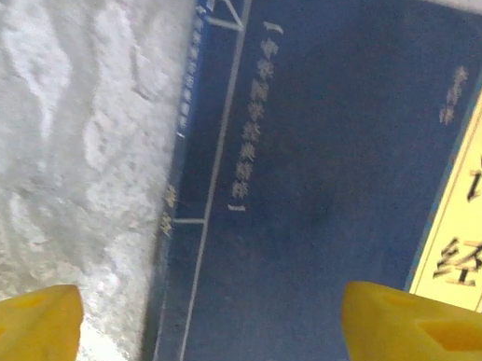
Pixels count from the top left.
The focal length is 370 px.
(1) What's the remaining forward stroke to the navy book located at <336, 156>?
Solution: around 0.030m
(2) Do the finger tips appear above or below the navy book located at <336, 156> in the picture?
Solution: below
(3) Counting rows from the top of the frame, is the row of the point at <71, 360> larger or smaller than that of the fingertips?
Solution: larger
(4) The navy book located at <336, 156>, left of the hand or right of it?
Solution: right
